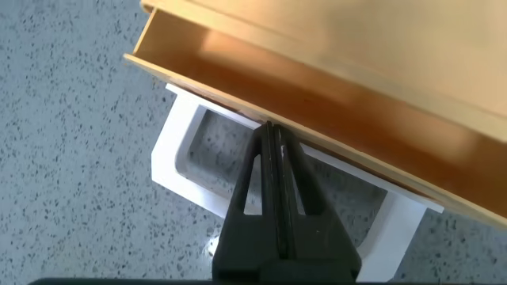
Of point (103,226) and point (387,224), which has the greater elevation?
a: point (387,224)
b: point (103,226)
a
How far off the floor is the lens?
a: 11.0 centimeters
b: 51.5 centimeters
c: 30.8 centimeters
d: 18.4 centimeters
d
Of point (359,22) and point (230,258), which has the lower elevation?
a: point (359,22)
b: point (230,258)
a
